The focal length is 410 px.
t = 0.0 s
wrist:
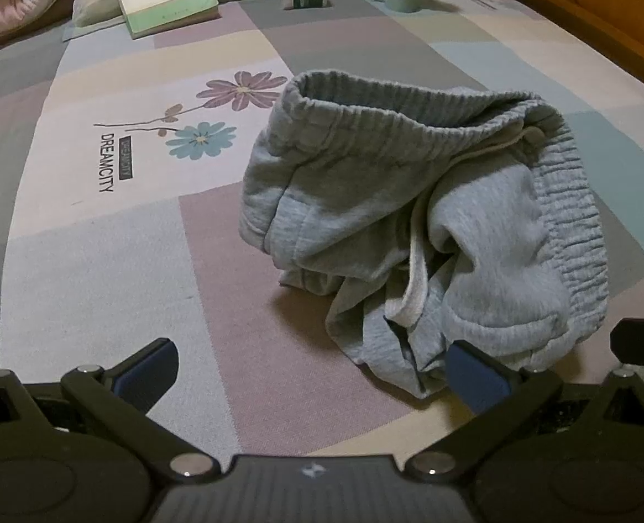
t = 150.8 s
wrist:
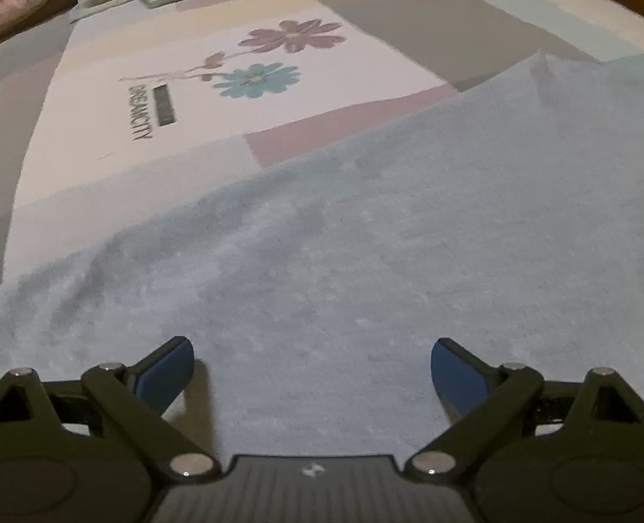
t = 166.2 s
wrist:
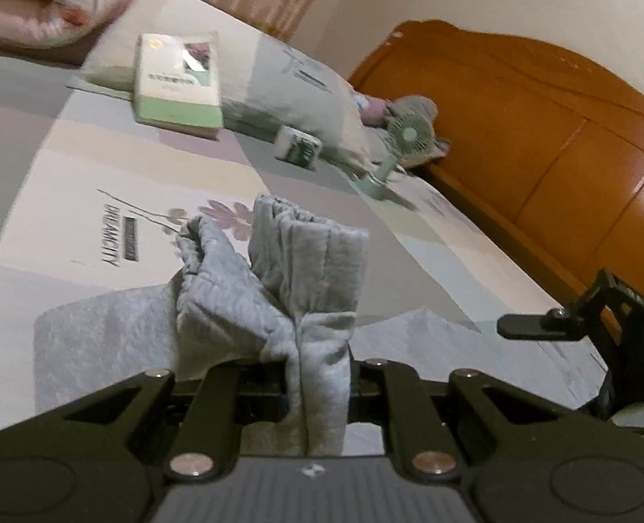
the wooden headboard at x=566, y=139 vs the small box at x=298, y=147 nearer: small box
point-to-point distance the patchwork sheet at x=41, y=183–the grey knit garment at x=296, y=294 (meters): 0.397
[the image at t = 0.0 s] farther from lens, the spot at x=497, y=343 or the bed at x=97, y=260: bed at x=97, y=260
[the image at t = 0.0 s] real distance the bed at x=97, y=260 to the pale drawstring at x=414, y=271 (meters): 0.242
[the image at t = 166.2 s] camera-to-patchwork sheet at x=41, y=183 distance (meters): 0.361
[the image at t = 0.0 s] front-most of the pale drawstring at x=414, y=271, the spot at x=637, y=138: pale drawstring at x=414, y=271
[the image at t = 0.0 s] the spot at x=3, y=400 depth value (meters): 0.070
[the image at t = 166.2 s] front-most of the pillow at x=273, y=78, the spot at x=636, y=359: spot at x=636, y=359
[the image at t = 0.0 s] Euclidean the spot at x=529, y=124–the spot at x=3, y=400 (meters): 0.284
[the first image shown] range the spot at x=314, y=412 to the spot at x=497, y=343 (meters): 0.119
